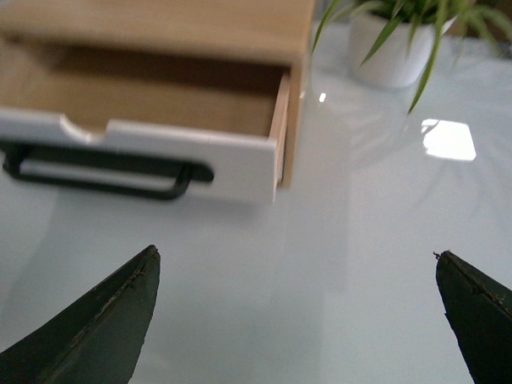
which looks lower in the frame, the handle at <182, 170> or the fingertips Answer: the fingertips
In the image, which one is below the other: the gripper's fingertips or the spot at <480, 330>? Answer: the spot at <480, 330>
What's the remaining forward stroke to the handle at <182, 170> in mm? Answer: 171 millimeters
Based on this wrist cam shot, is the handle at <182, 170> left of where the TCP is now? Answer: yes
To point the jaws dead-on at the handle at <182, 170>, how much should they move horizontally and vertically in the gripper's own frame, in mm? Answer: 81 millimeters to the left and 59 millimeters down
